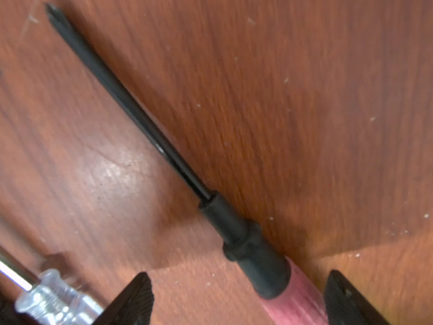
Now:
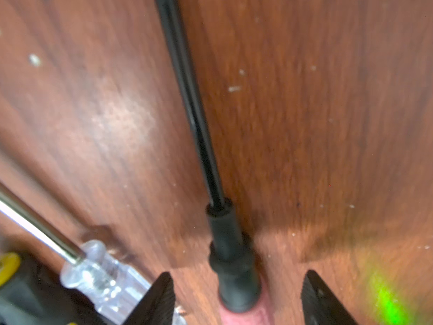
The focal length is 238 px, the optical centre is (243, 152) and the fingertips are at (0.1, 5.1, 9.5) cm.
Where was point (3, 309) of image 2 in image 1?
out of view
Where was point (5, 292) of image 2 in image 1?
out of view
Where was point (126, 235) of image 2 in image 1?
[78, 262]
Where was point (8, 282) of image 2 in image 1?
out of view
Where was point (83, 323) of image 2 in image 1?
out of view
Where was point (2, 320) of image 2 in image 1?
out of view
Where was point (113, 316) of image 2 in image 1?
out of view
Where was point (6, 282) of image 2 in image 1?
out of view
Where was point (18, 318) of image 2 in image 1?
out of view
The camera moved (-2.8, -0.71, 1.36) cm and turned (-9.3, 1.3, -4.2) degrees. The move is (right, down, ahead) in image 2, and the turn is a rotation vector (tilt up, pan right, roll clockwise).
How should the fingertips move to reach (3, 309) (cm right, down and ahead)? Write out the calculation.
Match in image 1: out of view, so can't triangulate
Depth ≈ 8.7 cm
Right of the camera ≈ -8.8 cm
Down from the camera ≈ 5.4 cm
Offset = (right, down, depth) − fingertips = (-8.8, 5.4, 8.7) − (0.1, 5.1, 9.5) = (-8.9, 0.3, -0.8) cm
If I closed now, would that point be between the fingertips? no
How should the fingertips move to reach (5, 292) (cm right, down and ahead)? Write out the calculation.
Match in image 1: out of view, so can't triangulate
Depth ≈ 8.5 cm
Right of the camera ≈ -8.5 cm
Down from the camera ≈ 4.7 cm
Offset = (right, down, depth) − fingertips = (-8.5, 4.7, 8.5) − (0.1, 5.1, 9.5) = (-8.6, -0.4, -1.0) cm
If I closed now, would that point be between the fingertips? no
